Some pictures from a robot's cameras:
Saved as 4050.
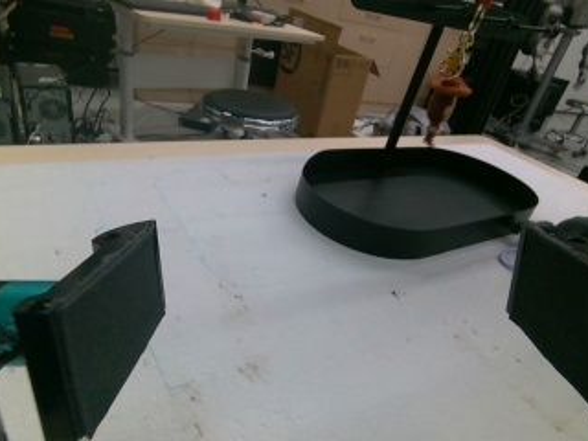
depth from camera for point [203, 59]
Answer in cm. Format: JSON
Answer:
{"answer_cm": 205}
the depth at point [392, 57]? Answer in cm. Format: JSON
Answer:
{"answer_cm": 295}
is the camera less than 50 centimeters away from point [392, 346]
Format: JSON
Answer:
{"answer": true}
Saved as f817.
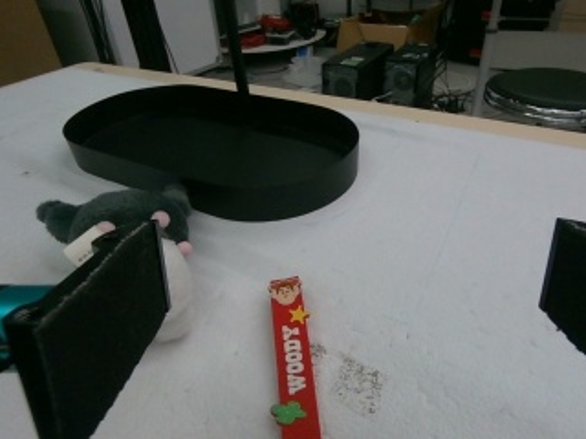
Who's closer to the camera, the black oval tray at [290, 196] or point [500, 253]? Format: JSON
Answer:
{"answer": "point [500, 253]"}
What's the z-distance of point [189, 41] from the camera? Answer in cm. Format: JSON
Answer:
{"answer_cm": 236}
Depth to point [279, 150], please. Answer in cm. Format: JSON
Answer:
{"answer_cm": 37}
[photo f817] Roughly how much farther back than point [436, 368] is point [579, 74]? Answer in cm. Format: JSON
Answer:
{"answer_cm": 84}
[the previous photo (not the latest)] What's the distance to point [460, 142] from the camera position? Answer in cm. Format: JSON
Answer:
{"answer_cm": 71}
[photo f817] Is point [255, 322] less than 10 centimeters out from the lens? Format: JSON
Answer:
{"answer": false}
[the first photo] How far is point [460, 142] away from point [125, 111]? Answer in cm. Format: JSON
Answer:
{"answer_cm": 153}
